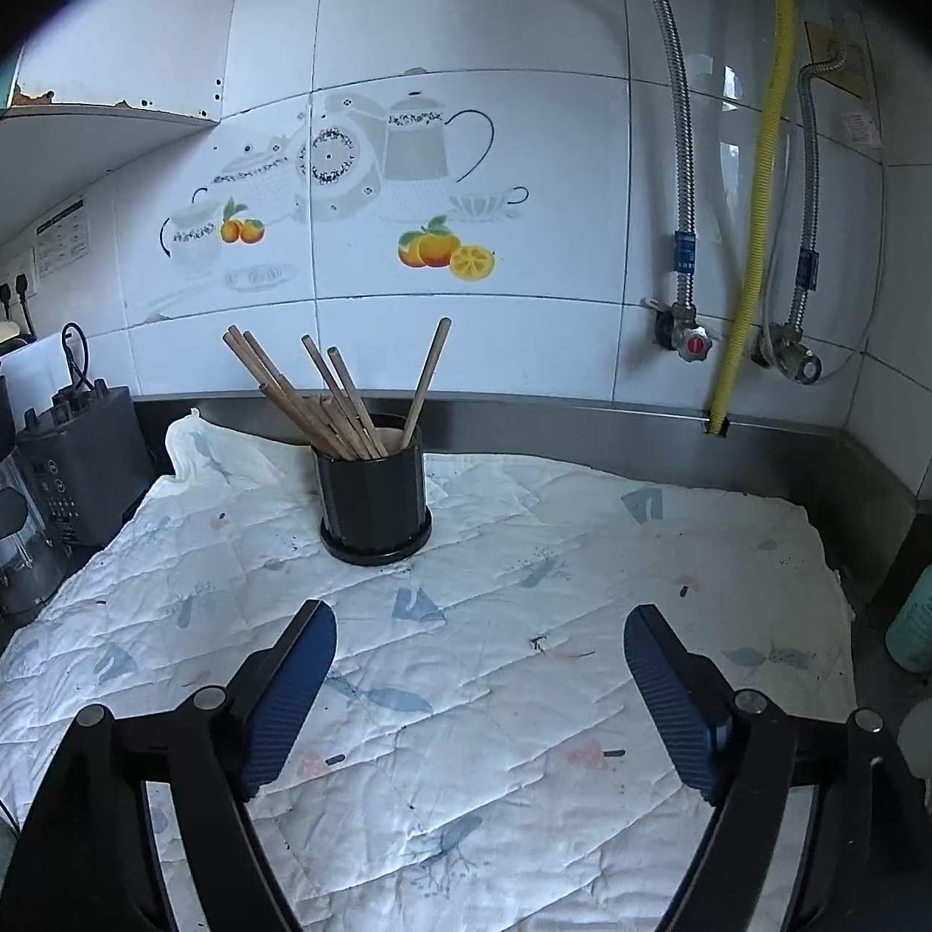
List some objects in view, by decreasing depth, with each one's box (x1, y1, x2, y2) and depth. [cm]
- black utensil holder: [316, 414, 432, 566]; 39.5 cm
- metal valve: [751, 324, 822, 386]; 37.8 cm
- metal valve: [647, 302, 712, 361]; 37.6 cm
- wooden chopstick: [301, 335, 379, 459]; 35.7 cm

